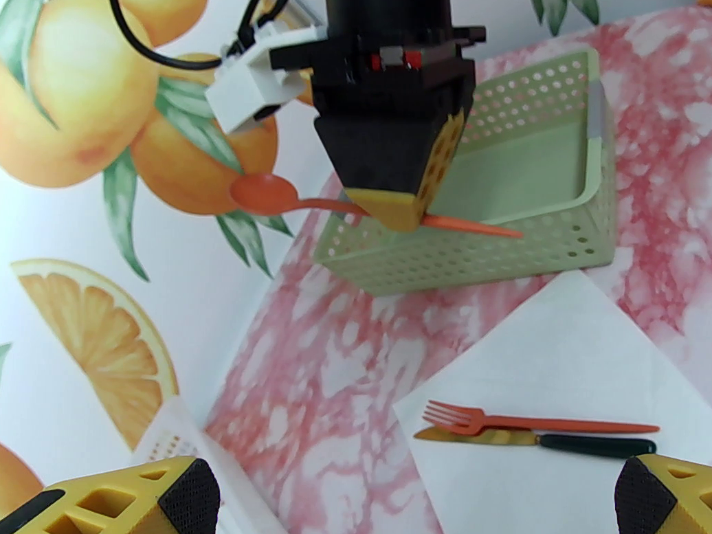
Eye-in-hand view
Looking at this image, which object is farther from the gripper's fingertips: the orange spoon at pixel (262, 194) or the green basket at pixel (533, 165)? green basket
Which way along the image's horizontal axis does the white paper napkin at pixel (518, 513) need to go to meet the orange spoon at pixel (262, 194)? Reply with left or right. left
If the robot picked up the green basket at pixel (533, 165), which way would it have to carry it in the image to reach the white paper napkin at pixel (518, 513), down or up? down
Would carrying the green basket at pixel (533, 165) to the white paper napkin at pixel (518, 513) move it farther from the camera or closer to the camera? closer
